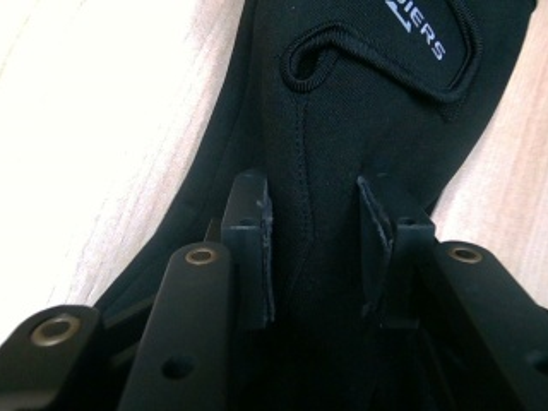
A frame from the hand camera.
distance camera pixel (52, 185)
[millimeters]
121 millimeters
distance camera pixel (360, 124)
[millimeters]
86 millimeters
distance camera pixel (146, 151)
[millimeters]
124 millimeters
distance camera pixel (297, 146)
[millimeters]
82 millimeters
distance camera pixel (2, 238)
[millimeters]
117 millimeters
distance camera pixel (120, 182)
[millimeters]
122 millimeters
